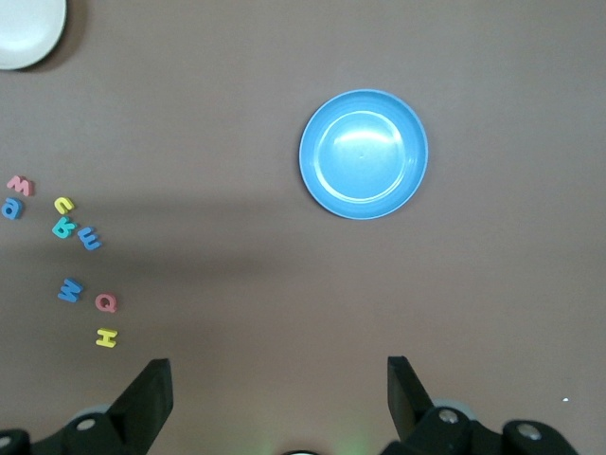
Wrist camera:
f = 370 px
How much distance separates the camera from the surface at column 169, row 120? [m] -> about 0.572 m
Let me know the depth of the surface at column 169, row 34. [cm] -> about 54.6 cm
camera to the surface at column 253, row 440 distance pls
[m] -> about 0.693 m
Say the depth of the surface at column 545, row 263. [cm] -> about 61.3 cm
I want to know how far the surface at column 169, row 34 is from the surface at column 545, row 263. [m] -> about 0.706 m
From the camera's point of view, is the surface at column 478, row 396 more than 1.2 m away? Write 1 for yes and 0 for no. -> 0
